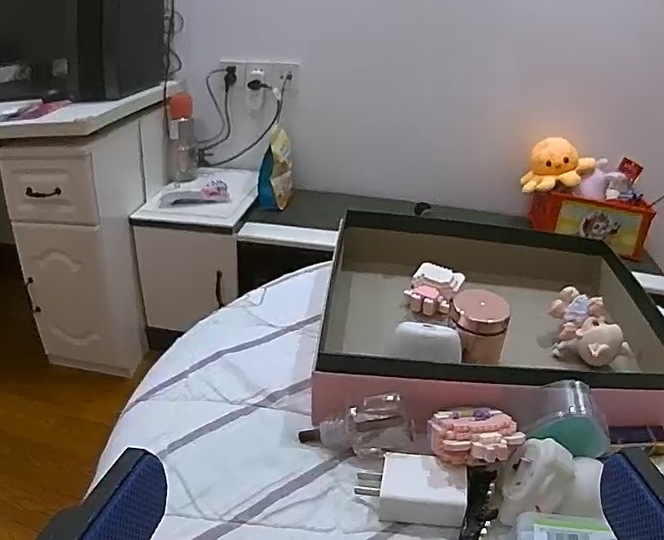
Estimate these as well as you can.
distance camera to the white desk at pixel [49, 149]	1069 millimeters
the pink jar at pixel [481, 323] depth value	357 millimeters
the white case at pixel [425, 342] depth	333 millimeters
the white charger at pixel [416, 488]/the surface at [486, 98] farther from lens	the surface at [486, 98]
nearest pick (the surface at [58, 448], the surface at [437, 194])	the surface at [58, 448]
